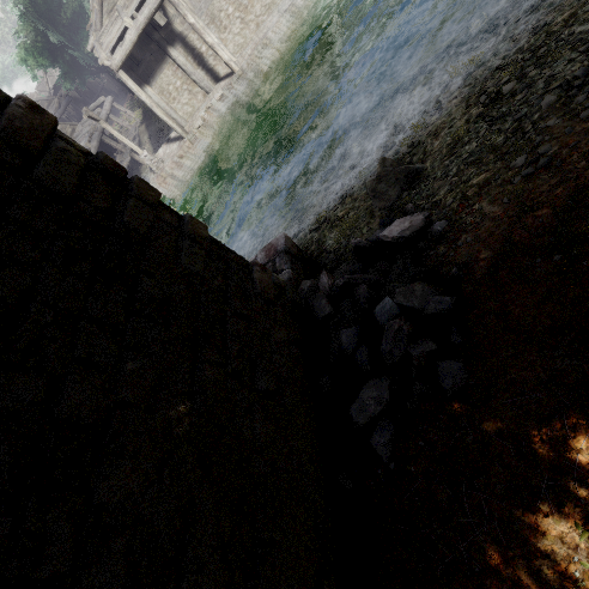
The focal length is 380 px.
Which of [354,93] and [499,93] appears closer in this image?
[499,93]

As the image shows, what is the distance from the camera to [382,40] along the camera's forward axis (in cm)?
1474

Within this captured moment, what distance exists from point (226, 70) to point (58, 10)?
25222 mm

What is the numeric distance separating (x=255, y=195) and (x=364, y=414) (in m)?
13.3

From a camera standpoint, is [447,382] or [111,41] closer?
[447,382]

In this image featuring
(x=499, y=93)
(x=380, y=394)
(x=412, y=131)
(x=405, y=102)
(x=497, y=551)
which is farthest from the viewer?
(x=405, y=102)

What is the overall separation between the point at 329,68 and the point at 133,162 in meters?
22.7

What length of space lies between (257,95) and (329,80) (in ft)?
23.6

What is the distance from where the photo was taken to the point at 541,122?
614 centimetres

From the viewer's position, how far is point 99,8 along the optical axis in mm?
21510

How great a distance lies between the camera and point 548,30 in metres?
7.63

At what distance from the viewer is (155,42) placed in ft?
74.9

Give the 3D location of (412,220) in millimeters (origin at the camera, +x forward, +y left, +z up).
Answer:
(6757, -2064, 1243)

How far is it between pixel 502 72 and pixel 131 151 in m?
29.4

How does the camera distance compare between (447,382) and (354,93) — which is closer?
(447,382)

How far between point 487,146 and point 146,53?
22.8m

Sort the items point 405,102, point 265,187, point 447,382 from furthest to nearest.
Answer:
point 265,187 > point 405,102 > point 447,382

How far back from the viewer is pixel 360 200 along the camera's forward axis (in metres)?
9.57

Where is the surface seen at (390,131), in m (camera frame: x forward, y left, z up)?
(10.55, -2.59, 4.28)

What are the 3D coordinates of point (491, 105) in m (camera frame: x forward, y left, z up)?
(7.58, -3.78, 3.55)

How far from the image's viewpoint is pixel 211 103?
2390 cm

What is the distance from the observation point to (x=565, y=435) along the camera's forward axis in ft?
11.4

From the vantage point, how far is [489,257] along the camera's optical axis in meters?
5.10
